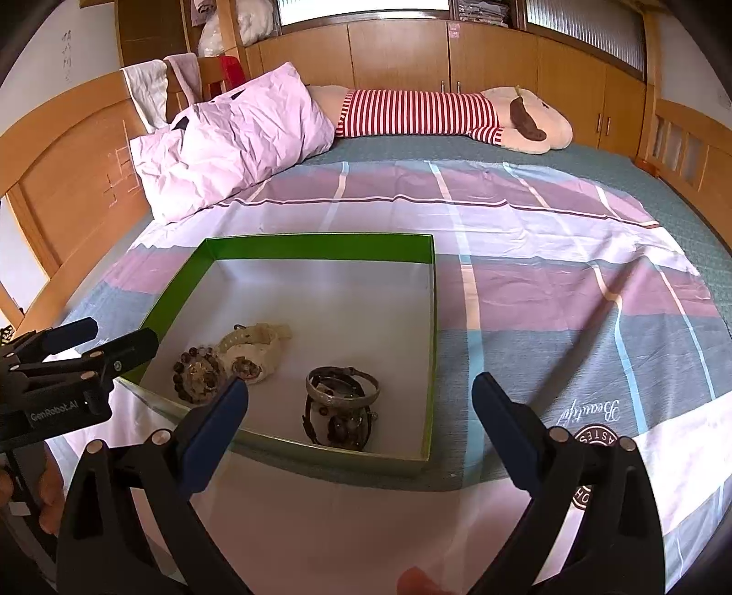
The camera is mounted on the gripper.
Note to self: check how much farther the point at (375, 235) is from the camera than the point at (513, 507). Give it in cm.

around 12.8 centimetres

